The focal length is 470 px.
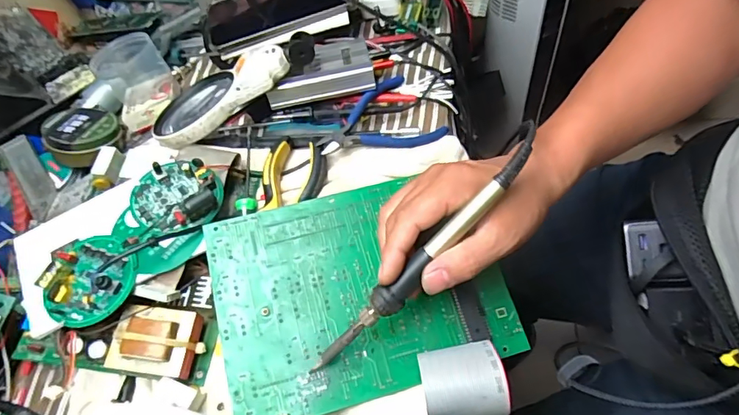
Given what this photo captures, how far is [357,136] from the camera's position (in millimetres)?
430

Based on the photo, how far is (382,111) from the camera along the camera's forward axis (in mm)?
466

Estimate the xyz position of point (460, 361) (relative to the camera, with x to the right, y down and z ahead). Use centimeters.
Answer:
(5.9, 10.0, 30.8)

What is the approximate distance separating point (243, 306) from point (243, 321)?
0.035 ft

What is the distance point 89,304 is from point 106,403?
81mm

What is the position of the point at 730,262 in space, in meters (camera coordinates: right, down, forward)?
(0.254, 0.039, 0.329)

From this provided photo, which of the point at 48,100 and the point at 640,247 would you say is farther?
the point at 48,100

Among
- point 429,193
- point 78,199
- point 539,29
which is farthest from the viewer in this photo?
point 539,29

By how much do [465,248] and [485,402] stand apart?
0.309ft

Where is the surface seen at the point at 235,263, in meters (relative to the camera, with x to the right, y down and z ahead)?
(-0.104, 0.043, 0.371)

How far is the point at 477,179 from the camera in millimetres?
312

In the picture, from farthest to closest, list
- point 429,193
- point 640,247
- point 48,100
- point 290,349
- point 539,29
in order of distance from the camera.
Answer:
point 539,29 > point 48,100 > point 640,247 > point 290,349 > point 429,193

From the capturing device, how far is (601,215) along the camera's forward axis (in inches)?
19.38

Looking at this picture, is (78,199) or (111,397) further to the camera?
(78,199)

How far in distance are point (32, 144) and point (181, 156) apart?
0.618 feet

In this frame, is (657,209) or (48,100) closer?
(657,209)

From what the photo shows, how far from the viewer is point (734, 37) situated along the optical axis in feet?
1.130

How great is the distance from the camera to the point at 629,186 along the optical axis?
1.587 feet

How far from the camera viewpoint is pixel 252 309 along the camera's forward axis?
0.358 m

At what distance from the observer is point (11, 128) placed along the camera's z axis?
0.514 metres

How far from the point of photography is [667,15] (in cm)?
35.1

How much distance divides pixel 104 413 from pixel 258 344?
13.5 centimetres

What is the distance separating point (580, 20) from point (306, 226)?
48.92 inches
